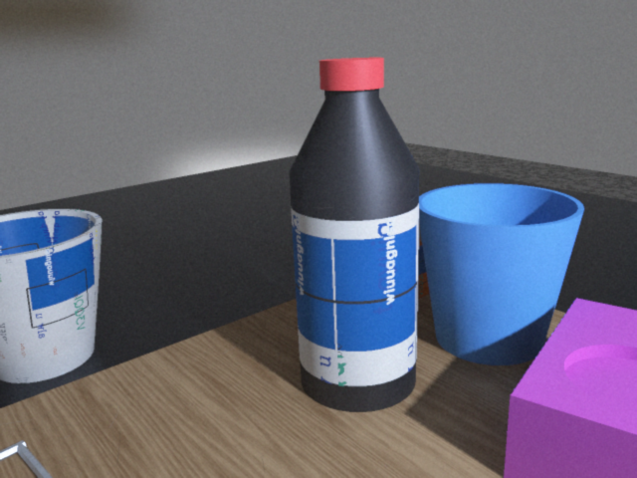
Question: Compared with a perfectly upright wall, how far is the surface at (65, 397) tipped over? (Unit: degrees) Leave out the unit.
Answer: 90

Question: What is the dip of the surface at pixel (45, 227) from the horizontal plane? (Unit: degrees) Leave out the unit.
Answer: 79

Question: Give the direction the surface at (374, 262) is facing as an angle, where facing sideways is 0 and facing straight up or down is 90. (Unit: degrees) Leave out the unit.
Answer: 0

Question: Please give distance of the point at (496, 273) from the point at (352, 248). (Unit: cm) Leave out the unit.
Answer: 8.7

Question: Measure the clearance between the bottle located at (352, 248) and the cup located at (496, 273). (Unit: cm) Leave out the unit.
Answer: 1.5

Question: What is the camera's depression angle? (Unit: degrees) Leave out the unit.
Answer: 19

